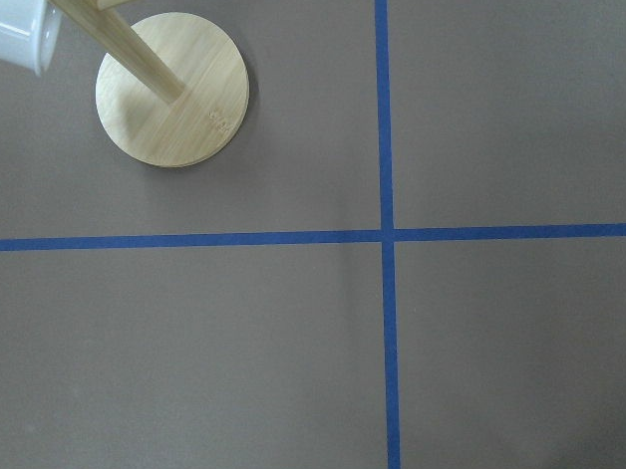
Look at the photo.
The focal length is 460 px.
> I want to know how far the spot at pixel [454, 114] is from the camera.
about 14.7 in
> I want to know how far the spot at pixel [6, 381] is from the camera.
about 15.5 in
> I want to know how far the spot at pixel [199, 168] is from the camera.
about 15.3 in
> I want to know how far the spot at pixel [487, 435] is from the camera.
about 14.3 in
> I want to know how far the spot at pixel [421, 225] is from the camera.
about 14.7 in
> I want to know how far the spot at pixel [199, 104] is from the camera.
about 14.8 in
